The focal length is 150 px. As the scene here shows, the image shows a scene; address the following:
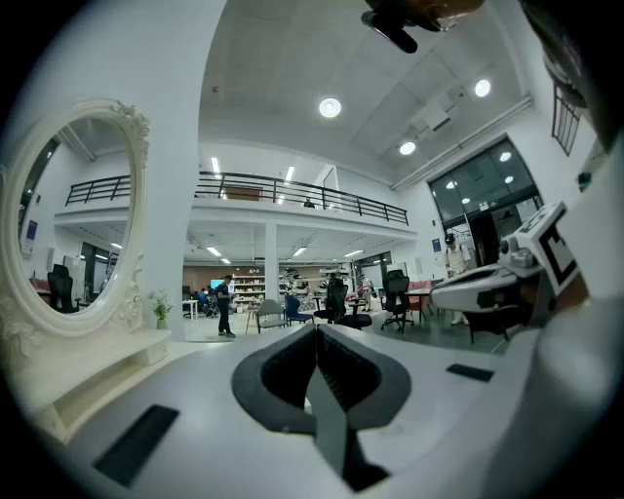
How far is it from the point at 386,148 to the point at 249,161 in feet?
15.707

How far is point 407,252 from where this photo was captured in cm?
544.4

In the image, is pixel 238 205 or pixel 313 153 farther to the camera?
pixel 313 153

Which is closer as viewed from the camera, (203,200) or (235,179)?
(203,200)

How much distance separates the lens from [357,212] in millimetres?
4242

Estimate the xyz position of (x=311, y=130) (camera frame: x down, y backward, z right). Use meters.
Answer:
(-3.608, -3.634, -0.067)

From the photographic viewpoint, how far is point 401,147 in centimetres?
410.6

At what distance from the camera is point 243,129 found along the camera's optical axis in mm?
3135

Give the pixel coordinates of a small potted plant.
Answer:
(160, 308)

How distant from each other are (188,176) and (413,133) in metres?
5.922

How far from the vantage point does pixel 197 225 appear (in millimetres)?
2969

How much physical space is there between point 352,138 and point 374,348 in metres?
5.535

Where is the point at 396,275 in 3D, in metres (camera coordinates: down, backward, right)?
(0.507, -2.810, 1.724)

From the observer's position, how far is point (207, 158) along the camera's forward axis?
3.649 meters

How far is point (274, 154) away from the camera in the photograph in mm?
4085

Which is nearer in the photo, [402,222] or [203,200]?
[203,200]

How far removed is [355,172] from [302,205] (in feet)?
8.819

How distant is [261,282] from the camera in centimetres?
537.1
